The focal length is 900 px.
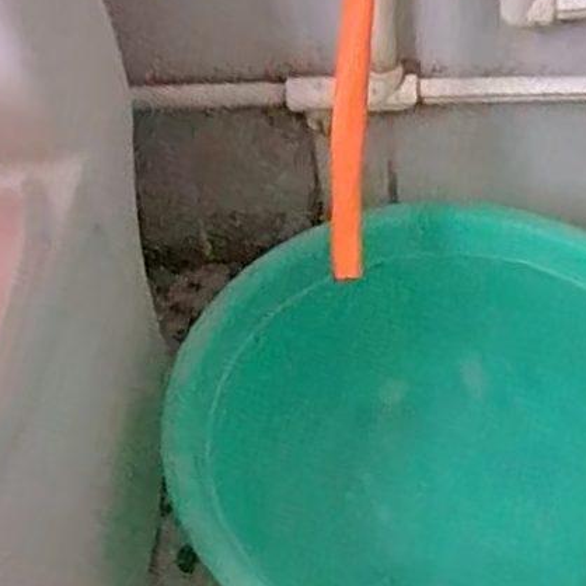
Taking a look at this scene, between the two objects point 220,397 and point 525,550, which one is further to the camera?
point 220,397

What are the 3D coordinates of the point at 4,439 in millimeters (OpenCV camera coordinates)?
(-180, 94, 589)

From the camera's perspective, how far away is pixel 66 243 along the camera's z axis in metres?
0.689

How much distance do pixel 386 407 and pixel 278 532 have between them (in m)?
0.157

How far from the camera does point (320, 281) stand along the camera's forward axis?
86.6cm

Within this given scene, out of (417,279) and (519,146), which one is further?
(519,146)

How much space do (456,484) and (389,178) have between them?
390 millimetres

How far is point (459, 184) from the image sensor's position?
3.412 feet

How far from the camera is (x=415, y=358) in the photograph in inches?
33.01

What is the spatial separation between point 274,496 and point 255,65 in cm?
45.5

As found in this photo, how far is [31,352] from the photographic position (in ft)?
2.077

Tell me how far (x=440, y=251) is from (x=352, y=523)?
0.937 feet

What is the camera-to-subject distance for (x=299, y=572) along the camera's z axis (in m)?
0.714

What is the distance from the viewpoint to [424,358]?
2.748 ft

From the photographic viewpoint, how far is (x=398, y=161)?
1.022 m

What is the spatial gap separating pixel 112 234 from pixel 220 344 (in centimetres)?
13.0

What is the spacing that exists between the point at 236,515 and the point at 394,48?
1.536 feet

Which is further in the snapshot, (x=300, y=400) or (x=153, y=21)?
(x=153, y=21)

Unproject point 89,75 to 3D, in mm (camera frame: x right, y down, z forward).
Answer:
(-153, -163, 737)

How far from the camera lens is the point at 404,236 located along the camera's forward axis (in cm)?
89.3

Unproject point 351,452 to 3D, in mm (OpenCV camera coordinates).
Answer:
(52, 142, 797)

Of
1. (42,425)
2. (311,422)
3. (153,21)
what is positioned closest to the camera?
(42,425)

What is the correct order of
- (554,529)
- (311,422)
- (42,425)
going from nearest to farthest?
(42,425) → (554,529) → (311,422)
